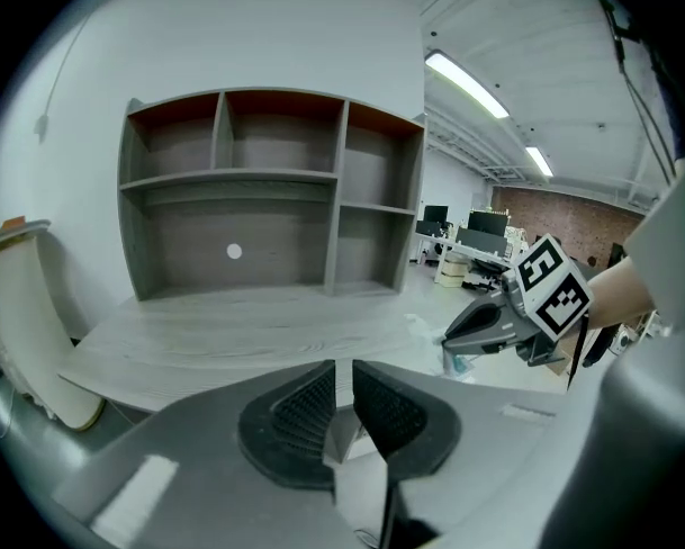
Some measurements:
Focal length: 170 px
Operator: the camera and pixel (279, 141) less than 800 mm apart? (Y/N)
Robot: Y
Operator: Between pixel (440, 208) and pixel (485, 370), what's closest to the camera? Tell me briefly.
Robot: Of pixel (440, 208) and pixel (485, 370), the one in front from the camera's view is pixel (485, 370).
Operator: Relative to the camera, is pixel (416, 258) farther off than pixel (221, 390)? (Y/N)
Robot: Y
Operator: closer one? pixel (243, 205) / pixel (286, 332)
Tell me briefly.
Robot: Measured from the camera, the closer of pixel (243, 205) and pixel (286, 332) is pixel (286, 332).
Operator: How much distance lies between pixel (243, 205) and pixel (286, 332), point to point? Roughly is fine. Tell me briefly.
Robot: Straight-line distance, pixel (243, 205) to pixel (286, 332): 391 mm.
Operator: Quick check: how far is pixel (440, 208) from pixel (416, 258)? Roughly is fine. Tell me briefly.
Robot: In the real scene, pixel (440, 208) and pixel (416, 258) are separated by 1385 mm, point to point.
Operator: Measure how far pixel (221, 390) and pixel (279, 141) are from each other. Roughly is fine. Tell me briefly.
Robot: The straight-line distance between pixel (221, 390) and pixel (279, 141) is 585 mm.
